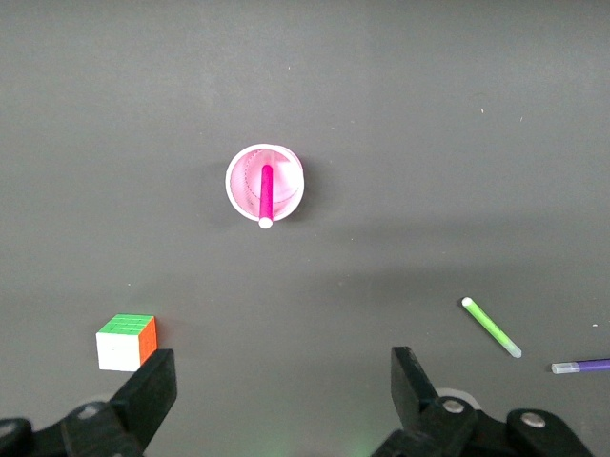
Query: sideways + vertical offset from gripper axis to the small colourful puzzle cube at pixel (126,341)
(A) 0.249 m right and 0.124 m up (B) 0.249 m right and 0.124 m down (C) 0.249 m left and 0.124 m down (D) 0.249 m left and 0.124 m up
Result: C
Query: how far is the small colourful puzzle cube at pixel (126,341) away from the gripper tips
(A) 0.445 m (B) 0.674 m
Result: A
